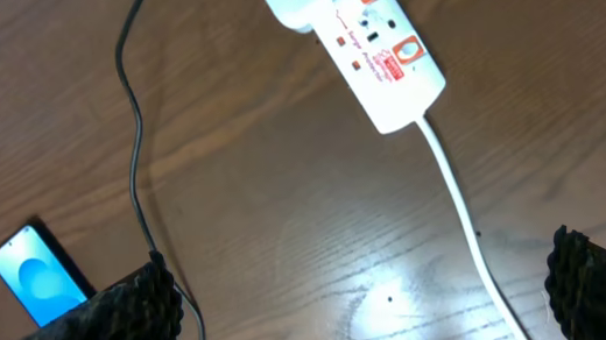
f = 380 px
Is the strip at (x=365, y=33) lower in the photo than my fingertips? No.
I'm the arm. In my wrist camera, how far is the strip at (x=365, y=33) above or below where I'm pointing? In the end effector frame, the vertical misalignment between the approach axis and the strip at (x=365, y=33) is 2.9 centimetres up.
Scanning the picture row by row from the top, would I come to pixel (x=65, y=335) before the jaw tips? No.
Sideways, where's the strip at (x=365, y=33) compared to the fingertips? For the fingers to line up with the strip at (x=365, y=33), the hand should shift 1.0 centimetres to the right.
